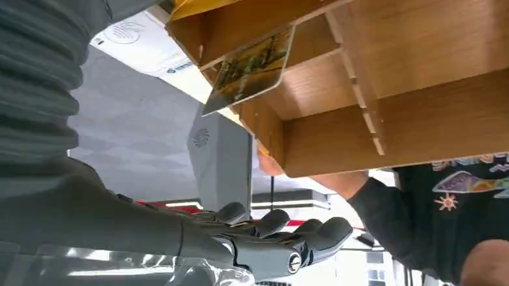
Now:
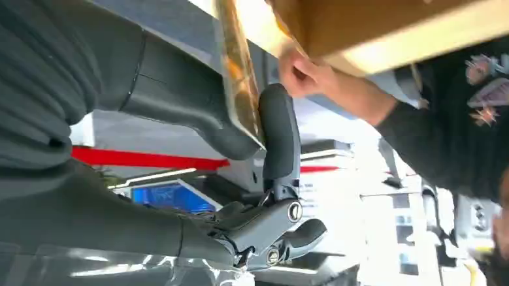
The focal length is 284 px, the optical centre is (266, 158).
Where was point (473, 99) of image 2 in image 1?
[437, 187]
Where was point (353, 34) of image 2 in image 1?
[323, 165]
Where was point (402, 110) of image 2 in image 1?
[373, 190]
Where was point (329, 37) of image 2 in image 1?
[303, 161]
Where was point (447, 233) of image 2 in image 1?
out of view
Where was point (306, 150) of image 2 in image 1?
[285, 197]
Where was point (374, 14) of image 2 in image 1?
[341, 152]
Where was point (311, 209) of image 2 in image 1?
hidden
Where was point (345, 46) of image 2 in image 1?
[316, 173]
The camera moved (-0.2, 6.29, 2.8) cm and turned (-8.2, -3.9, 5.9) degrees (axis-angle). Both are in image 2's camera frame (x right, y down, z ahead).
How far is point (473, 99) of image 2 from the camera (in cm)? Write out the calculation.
Match in image 1: (437, 187)
Lens distortion: small
With the camera's turn undone = (437, 187) rotated by (8.2, 3.9, -5.9) degrees = (465, 127)
Disparity in y = 127 - 99 = 28 px
Pixels from centre = 127 - 158 = -31 px
Depth = (focal length * move down - pixels from centre * move ahead) / disparity = (284 * 6.29 - (-31) * 2.8) / 28 = (1786.36 - (-86.8)) / 28 = 1873.16 / 28 = 66.9 cm
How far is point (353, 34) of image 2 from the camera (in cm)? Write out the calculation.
Match in image 1: (323, 165)
Lens distortion: small
With the camera's turn undone = (323, 165) rotated by (8.2, 3.9, -5.9) degrees = (342, 117)
Disparity in y = 117 - 34 = 83 px
Pixels from centre = 117 - 158 = -41 px
Depth = (focal length * move down - pixels from centre * move ahead) / disparity = (284 * 6.29 - (-41) * 2.8) / 83 = (1786.36 - (-114.8)) / 83 = 1901.16 / 83 = 22.9 cm
